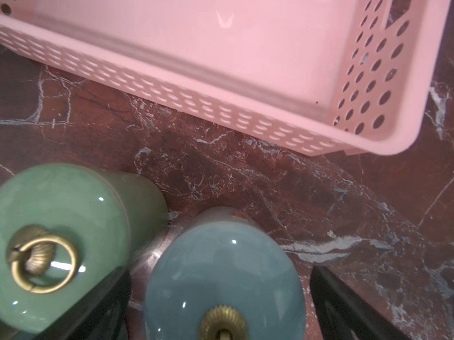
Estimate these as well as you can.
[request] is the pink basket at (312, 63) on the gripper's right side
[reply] Yes
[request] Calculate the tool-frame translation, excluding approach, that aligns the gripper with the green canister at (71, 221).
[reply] Go 2.8 inches left and 1.0 inches up.
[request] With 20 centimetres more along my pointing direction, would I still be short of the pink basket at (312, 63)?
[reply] No
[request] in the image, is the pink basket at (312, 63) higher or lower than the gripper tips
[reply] In the image, the pink basket at (312, 63) appears higher than the gripper tips.
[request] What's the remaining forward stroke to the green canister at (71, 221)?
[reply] 0.3 inches.
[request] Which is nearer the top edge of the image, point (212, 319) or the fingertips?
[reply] The fingertips are closer to the top edge than point (212, 319).
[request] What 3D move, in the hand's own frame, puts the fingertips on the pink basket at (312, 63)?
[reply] It's 3.6 inches right, 3.5 inches up and 5.9 inches forward.
